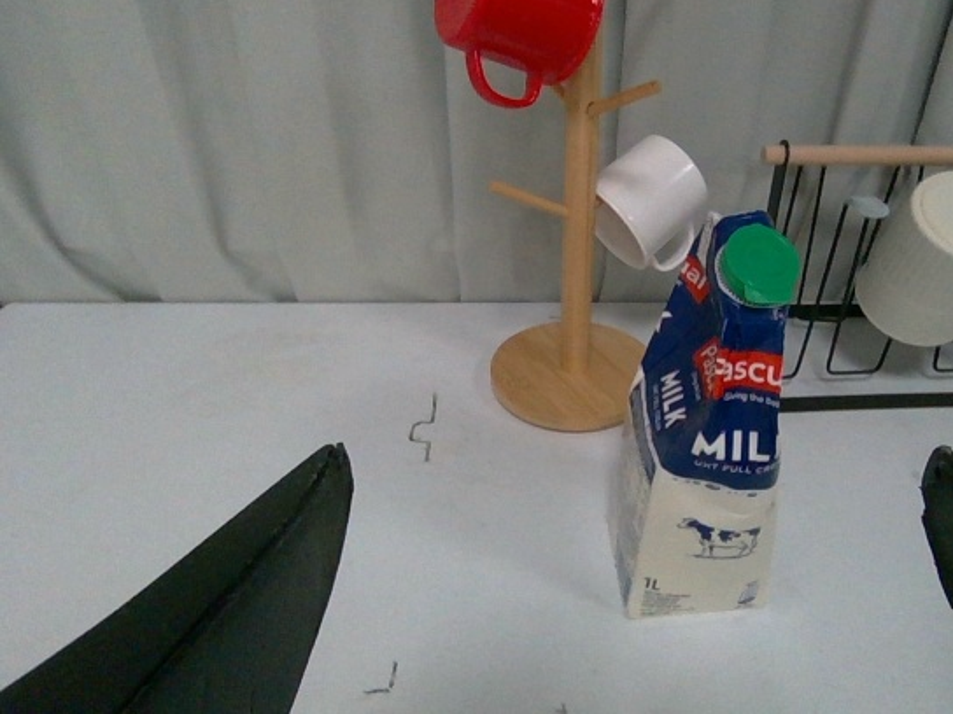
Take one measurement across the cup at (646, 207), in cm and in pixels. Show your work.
True span ≈ 9.1 cm
Opposite edges: (628, 265), (669, 140)
Span in pixels = √((669 - 628)² + (265 - 140)²) = 132 px
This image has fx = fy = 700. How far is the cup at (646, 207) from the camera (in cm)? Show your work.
Distance from the camera = focal length × true span / span in pixels = 700 × 9.1 / 132 = 48.3 cm
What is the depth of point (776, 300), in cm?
26.5
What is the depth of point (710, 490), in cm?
30.6
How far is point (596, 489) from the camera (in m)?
0.45
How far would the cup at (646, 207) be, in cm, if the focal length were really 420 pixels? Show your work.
Distance from the camera = focal length × true span / span in pixels = 420 × 9.1 / 132 = 29.0 cm
